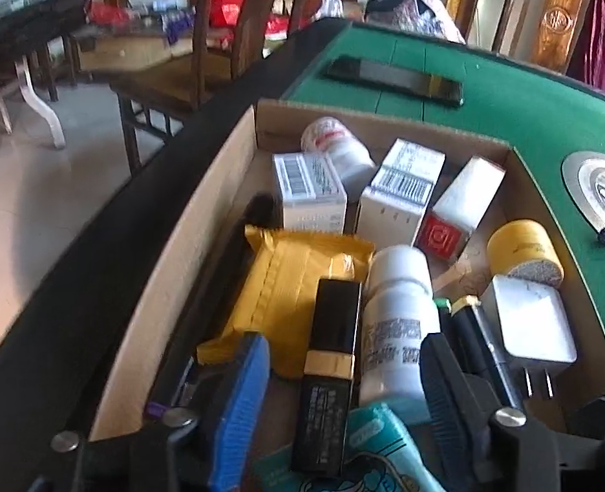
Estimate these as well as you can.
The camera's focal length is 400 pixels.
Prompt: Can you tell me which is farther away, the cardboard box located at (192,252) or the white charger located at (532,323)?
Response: The cardboard box sits farther back.

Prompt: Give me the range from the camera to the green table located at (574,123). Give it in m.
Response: Approximately 0.417 m.

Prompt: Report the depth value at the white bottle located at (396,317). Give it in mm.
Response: That's 149 mm.

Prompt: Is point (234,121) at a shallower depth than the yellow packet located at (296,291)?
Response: No

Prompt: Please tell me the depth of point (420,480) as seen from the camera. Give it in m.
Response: Roughly 0.106 m from the viewpoint.

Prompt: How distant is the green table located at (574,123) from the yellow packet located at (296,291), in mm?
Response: ~475 mm

